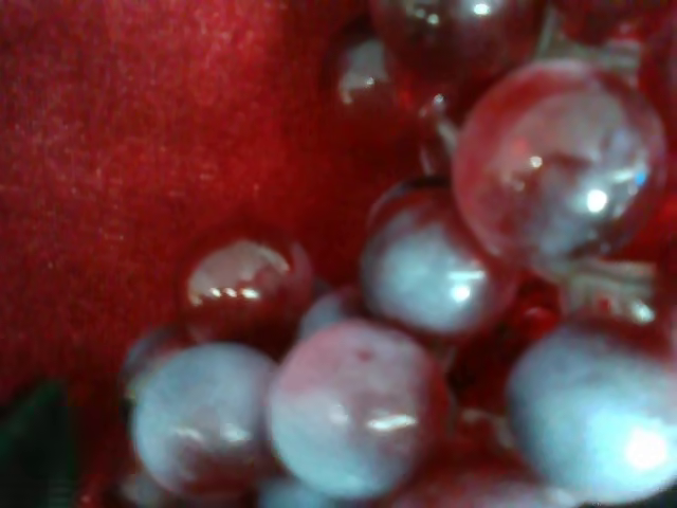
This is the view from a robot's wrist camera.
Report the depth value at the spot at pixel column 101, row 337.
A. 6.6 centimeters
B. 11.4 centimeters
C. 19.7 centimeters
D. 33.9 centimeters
B
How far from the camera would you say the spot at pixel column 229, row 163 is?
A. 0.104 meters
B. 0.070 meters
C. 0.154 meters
A
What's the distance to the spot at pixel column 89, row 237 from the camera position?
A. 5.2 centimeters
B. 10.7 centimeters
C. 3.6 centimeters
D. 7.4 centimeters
B
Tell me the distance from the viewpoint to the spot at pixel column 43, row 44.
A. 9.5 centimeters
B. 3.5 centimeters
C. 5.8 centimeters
A
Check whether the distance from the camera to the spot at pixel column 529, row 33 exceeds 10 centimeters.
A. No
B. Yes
A
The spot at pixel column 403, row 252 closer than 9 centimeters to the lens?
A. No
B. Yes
B
